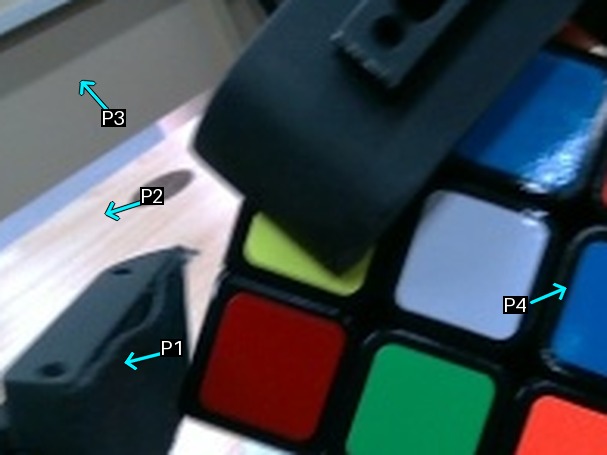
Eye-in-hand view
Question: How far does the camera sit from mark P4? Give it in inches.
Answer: About 3.0 inches.

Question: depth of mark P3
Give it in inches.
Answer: About 66.0 inches.

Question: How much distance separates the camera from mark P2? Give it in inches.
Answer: About 19.7 inches.

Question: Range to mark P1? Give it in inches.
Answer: About 3.0 inches.

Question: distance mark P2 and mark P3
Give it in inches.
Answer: About 50.4 inches.

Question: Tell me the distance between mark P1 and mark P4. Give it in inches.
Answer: About 2.0 inches.

